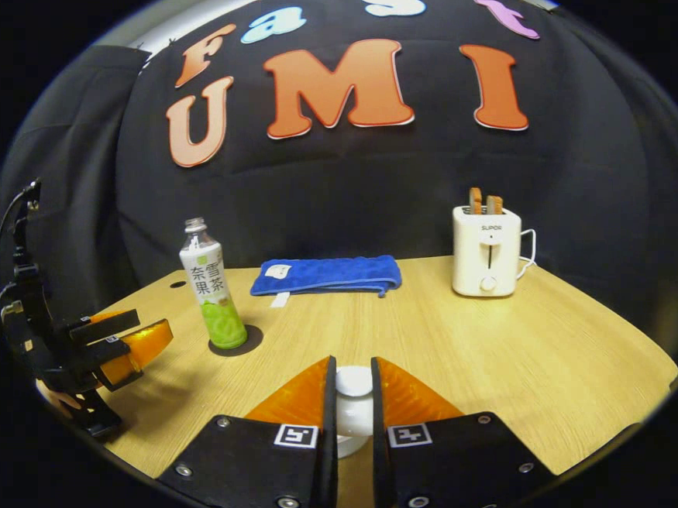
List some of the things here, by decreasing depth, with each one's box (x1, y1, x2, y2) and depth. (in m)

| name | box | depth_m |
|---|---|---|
| orange letter | [166, 77, 234, 167] | 0.594 |
| blue towel | [250, 255, 401, 297] | 0.532 |
| orange letter | [263, 39, 415, 139] | 0.483 |
| bread slice | [469, 187, 483, 215] | 0.463 |
| white toaster | [453, 206, 521, 297] | 0.386 |
| green tea bottle | [179, 218, 247, 349] | 0.267 |

